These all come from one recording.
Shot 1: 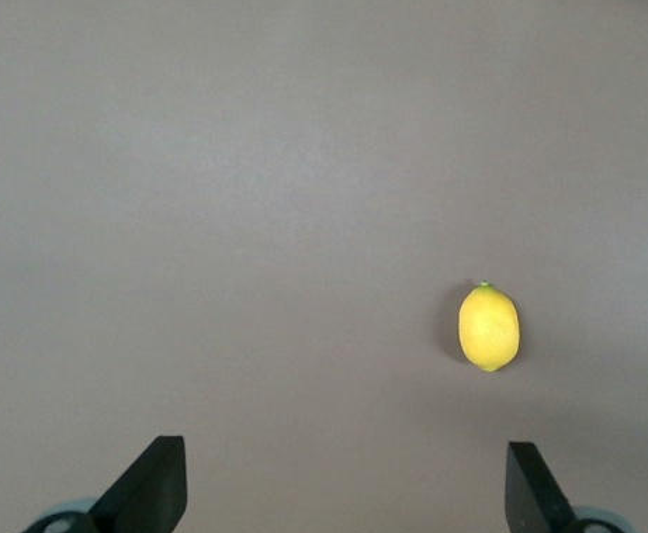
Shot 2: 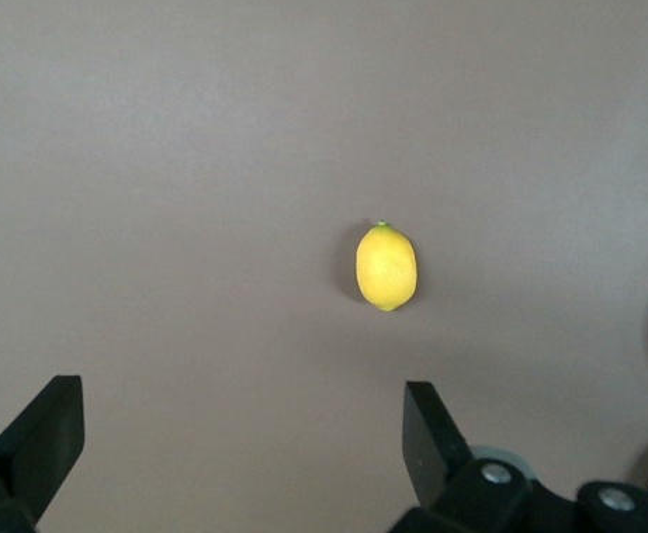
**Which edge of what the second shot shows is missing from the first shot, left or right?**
Right

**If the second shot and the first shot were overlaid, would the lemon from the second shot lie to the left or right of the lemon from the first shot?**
Left

